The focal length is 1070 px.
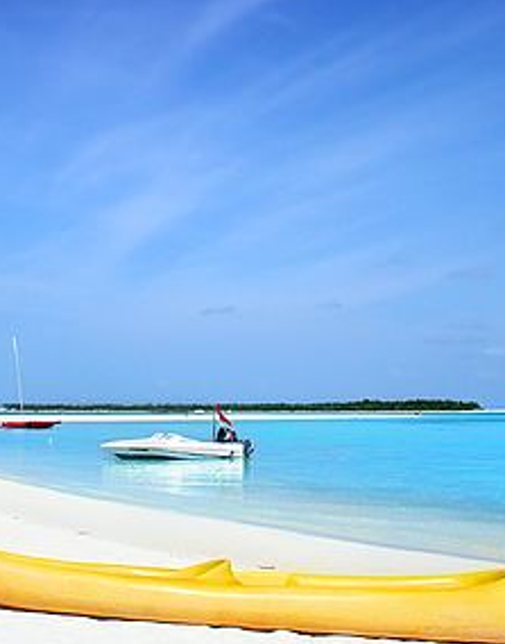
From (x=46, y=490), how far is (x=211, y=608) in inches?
686

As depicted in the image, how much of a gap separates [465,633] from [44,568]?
3509 mm

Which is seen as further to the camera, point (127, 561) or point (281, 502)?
point (281, 502)

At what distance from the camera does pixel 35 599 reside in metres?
9.30

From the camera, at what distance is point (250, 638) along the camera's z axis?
8748mm

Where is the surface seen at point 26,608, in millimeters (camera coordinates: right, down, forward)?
(-1890, 2364, 9363)

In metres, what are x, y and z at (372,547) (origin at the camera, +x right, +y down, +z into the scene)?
(1.72, 3.18, 15.83)

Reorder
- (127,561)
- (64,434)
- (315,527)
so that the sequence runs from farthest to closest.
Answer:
(64,434)
(315,527)
(127,561)

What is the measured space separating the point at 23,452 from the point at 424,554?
34337mm

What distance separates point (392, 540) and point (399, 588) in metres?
8.26

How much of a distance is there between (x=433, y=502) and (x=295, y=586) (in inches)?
601

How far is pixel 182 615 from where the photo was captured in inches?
356

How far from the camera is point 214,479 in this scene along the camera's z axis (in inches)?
1233

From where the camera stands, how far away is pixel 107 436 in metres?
69.0

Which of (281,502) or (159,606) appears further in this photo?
(281,502)

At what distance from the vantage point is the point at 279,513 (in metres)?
21.2

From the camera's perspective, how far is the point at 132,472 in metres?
34.4

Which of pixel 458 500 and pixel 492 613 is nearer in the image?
pixel 492 613

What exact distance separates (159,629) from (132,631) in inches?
9.3

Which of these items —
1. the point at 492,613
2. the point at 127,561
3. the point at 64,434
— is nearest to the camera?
the point at 492,613

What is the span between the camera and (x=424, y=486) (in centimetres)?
2828

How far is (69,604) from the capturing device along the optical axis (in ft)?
30.2

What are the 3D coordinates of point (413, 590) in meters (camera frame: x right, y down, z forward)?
(1.28, 2.11, 8.84)
